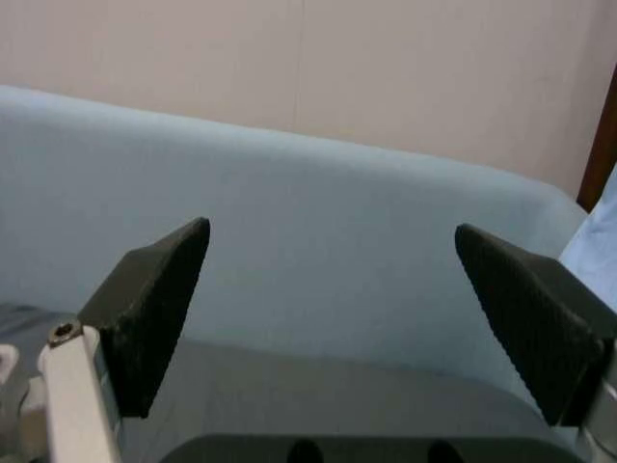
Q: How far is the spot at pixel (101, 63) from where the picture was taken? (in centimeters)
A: 48.4 centimetres
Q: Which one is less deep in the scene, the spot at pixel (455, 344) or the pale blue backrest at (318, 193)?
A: The pale blue backrest at (318, 193)
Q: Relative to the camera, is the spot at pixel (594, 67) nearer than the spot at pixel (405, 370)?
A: No
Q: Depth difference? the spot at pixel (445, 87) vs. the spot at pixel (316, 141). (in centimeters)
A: 8.5 centimetres
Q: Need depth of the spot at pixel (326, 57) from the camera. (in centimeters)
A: 48.7 centimetres
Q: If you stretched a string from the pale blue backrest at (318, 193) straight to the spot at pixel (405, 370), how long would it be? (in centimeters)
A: 25.6 centimetres
